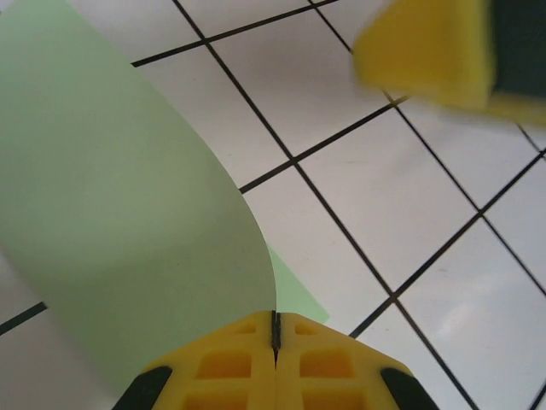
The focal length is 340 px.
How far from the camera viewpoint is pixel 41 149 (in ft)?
0.551

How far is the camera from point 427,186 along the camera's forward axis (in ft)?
0.761

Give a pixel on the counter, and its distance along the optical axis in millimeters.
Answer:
(401, 214), 218 millimeters

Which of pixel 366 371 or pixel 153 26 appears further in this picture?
pixel 153 26

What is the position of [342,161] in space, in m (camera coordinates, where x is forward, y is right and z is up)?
(0.219, 0.046, 0.029)

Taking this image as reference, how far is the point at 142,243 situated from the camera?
0.167 m

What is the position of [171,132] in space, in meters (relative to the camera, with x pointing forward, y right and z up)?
(0.190, -0.056, 0.042)

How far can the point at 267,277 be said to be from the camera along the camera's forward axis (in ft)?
0.581

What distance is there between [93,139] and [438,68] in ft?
0.543

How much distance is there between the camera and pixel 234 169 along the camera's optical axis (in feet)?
0.643

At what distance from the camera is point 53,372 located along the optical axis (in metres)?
0.141

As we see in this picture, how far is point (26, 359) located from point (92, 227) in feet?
0.199

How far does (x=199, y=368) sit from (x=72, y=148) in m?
0.151

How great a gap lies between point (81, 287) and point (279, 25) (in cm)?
21.4

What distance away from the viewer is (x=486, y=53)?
68 mm

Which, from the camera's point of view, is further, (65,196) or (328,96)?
(328,96)

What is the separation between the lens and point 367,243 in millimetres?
204

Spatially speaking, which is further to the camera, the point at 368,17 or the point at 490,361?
the point at 368,17
